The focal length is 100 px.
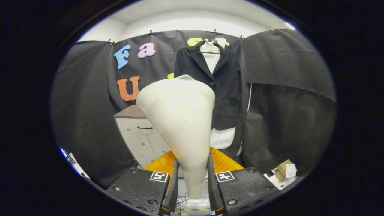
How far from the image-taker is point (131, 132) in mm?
557

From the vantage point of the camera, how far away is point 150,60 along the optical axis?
719 mm

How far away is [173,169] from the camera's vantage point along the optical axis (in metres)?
0.081

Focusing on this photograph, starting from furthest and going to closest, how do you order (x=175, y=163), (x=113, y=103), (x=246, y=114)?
1. (x=246, y=114)
2. (x=113, y=103)
3. (x=175, y=163)

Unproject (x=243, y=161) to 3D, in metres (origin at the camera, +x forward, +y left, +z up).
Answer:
(1.078, -0.713, -0.880)

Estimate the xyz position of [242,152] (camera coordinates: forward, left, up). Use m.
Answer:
(1.132, -0.692, -0.716)

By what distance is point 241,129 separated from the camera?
1.126m

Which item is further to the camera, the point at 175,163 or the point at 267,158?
the point at 267,158

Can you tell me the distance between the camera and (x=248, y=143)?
1053mm

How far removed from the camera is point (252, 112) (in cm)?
102.0

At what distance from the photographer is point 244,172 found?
0.060 m

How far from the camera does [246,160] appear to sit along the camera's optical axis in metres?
1.037

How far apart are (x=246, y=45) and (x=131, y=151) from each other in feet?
5.738

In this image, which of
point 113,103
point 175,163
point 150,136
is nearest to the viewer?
point 175,163

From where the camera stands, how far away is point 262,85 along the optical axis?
0.771 meters

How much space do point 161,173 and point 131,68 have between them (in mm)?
1000

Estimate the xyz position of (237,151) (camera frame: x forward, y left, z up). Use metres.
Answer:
(1.240, -0.658, -0.746)

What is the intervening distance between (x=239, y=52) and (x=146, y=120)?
125.2 centimetres

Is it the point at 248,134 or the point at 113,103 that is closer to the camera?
the point at 113,103

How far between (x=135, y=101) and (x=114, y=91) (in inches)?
11.43

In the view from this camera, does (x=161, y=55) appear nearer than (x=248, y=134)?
Yes

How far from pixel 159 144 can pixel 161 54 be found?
0.886 metres

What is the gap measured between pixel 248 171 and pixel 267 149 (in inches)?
44.15
